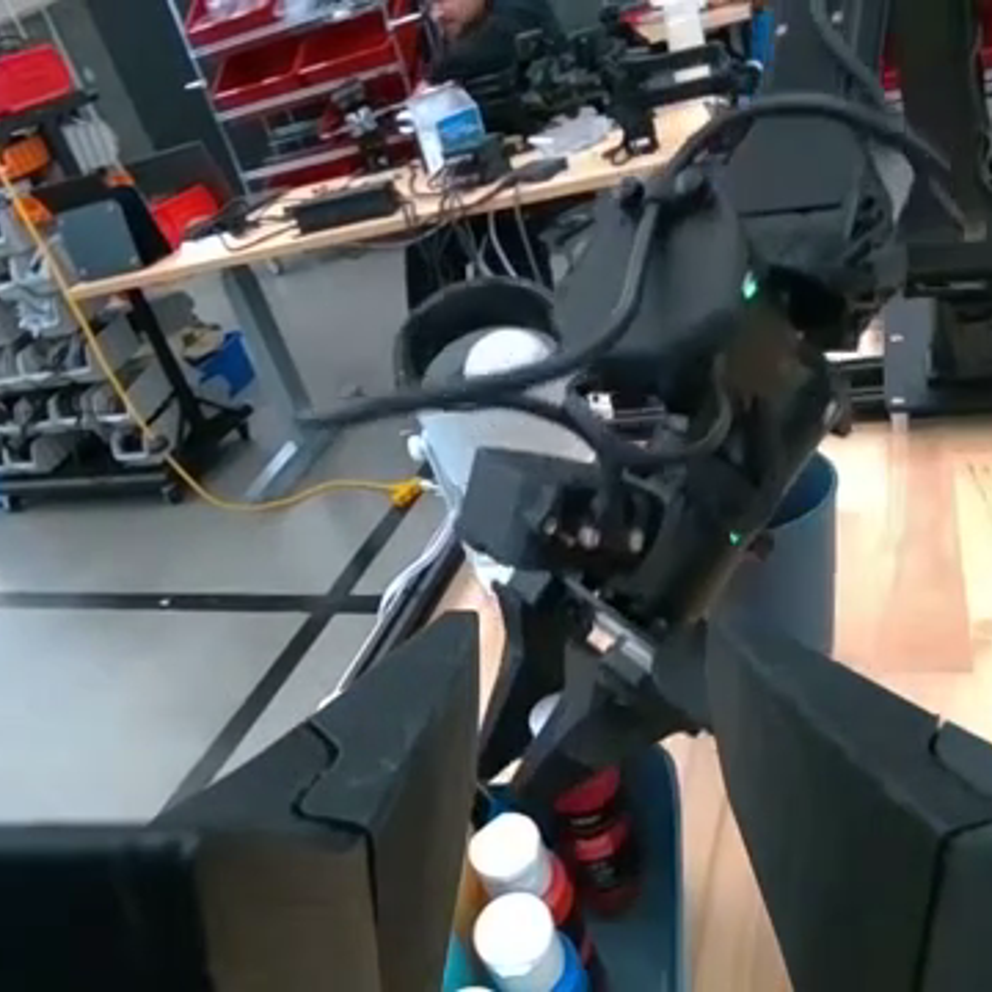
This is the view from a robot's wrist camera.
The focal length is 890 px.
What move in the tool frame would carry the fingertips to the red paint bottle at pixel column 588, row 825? right by 1.7 cm; down by 18.1 cm; forward by 18.7 cm
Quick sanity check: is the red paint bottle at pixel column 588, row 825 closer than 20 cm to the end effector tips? no
